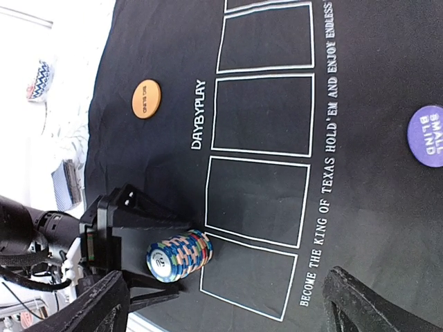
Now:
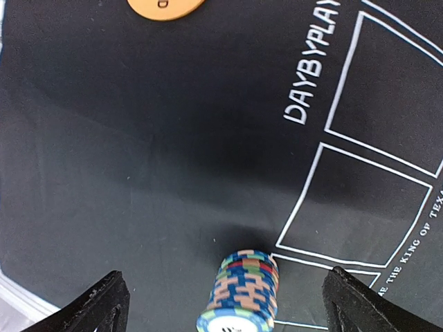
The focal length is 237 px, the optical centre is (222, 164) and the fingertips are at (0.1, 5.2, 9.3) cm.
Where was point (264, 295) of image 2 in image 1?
[179, 243]
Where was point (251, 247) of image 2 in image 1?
[194, 227]
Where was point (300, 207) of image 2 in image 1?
[208, 198]
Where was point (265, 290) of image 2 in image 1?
[182, 242]
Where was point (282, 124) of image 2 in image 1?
[190, 153]
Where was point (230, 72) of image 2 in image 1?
[169, 135]
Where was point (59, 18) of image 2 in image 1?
[113, 122]
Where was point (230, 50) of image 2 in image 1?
[168, 125]
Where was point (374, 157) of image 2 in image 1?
[240, 155]
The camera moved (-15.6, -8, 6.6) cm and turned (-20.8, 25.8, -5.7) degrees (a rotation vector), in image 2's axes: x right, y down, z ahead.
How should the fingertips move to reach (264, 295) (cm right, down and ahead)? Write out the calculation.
Same point in image 1: (179, 243)
Lens distortion: large, but it mostly cancels out here
Corrected for the turn = (179, 243) rotated by (20.8, -25.8, 5.7) degrees = (50, 148)
Shift in x = 50 − 264 = -214 px
Pixels from centre = 50 − 222 = -172 px
Depth = (focal length × move right − pixels from centre × move ahead) / shift = (237 × (-15.6) − (-172) × 6.6) / (-214) = (-3697.2 − (-1135.2)) / (-214) = -2562 / (-214) = 12.0 cm
Right of the camera ≈ 2.4 cm
Down from the camera ≈ 7.5 cm
Offset = (right, down, depth) − fingertips = (2.4, 7.5, 12.0) − (0.1, 5.2, 9.3) = (2.3, 2.3, 2.7) cm
If I closed now, would that point be between the fingertips? no
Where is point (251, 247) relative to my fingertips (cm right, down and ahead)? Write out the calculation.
Same point in image 1: (194, 227)
Lens distortion: small
Corrected for the turn = (194, 227) rotated by (20.8, -25.8, 5.7) degrees = (70, 132)
Shift in x = 70 − 251 = -181 px
Pixels from centre = 70 − 222 = -152 px
Depth = (focal length × move right − pixels from centre × move ahead) / shift = (237 × (-15.6) − (-152) × 6.6) / (-181) = (-3697.2 − (-1003.2)) / (-181) = -2694 / (-181) = 14.9 cm
Right of the camera ≈ 1.9 cm
Down from the camera ≈ 5.4 cm
Offset = (right, down, depth) − fingertips = (1.9, 5.4, 14.9) − (0.1, 5.2, 9.3) = (1.8, 0.2, 5.6) cm
If I closed now, would that point be between the fingertips? no
